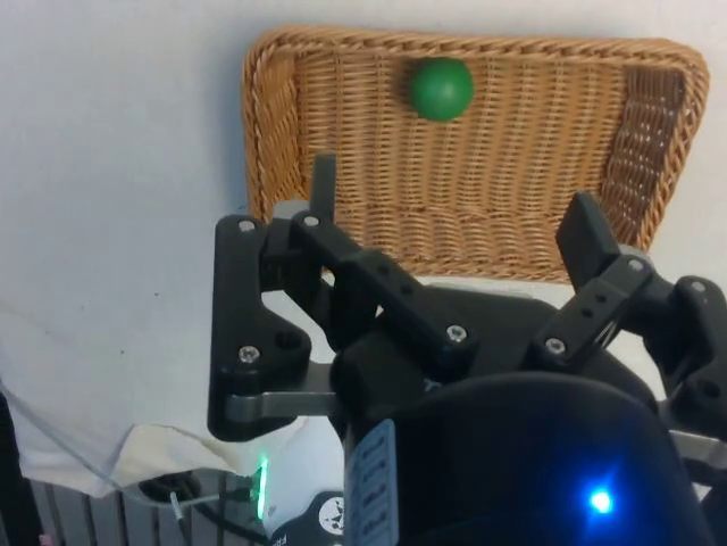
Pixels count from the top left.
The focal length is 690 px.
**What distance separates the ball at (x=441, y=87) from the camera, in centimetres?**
Estimated at 44.8 cm.

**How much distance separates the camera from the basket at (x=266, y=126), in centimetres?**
That's 45.7 cm.

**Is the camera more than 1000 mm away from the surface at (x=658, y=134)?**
no

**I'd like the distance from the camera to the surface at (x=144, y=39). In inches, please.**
Roughly 18.7 in from the viewpoint.

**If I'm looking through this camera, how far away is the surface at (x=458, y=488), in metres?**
Estimated at 0.104 m.

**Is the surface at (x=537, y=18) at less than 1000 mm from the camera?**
yes

